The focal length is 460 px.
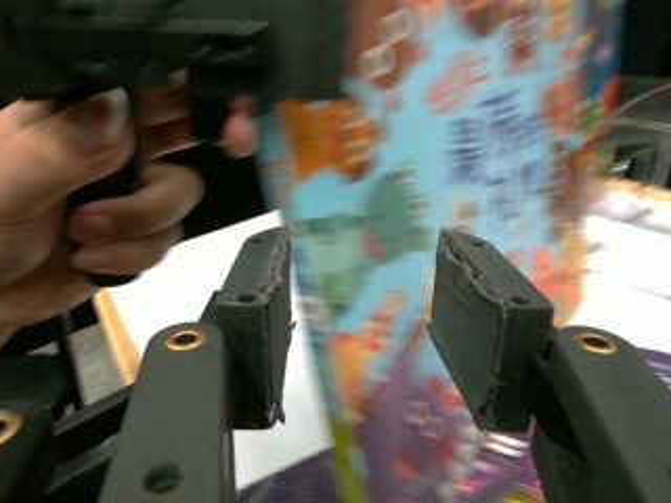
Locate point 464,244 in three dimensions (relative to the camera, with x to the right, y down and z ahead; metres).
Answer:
(0.027, -0.002, 0.097)

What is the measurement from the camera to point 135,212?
17.0 centimetres

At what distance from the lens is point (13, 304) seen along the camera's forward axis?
17.1 centimetres

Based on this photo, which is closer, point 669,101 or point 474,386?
point 474,386

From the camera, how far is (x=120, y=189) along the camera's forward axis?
0.557 ft

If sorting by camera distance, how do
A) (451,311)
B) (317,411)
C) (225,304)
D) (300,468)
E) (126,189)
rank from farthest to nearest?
(317,411) → (300,468) → (126,189) → (451,311) → (225,304)

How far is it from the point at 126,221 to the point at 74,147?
3.8 cm

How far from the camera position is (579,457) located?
0.215 feet

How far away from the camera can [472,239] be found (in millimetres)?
99

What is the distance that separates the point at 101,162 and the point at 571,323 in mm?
314

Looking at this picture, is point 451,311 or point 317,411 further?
point 317,411

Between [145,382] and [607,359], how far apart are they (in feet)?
0.211

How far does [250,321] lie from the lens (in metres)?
0.073

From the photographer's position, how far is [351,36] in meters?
0.105

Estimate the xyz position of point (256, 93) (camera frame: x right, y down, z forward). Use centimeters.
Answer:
(-1.9, -3.9, 11.1)

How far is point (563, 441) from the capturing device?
0.226ft

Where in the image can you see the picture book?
(468, 158)

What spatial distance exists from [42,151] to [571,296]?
1.067ft
